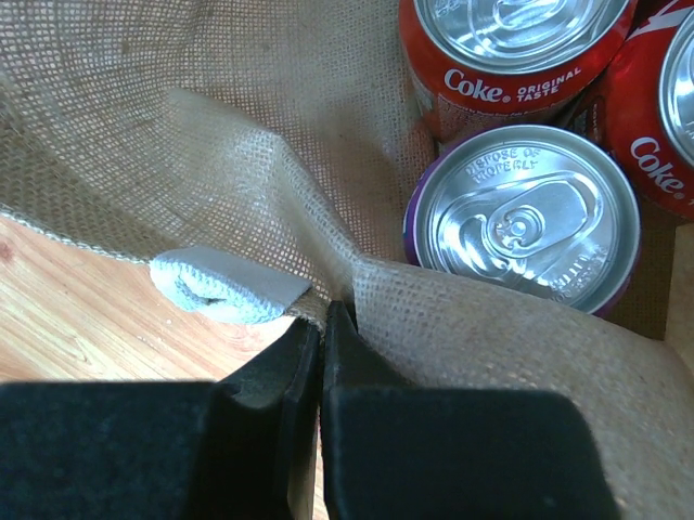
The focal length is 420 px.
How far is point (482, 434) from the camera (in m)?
0.031
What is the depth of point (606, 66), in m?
0.112
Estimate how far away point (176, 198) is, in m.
0.144
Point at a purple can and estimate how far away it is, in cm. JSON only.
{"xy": [526, 216], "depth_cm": 11.1}
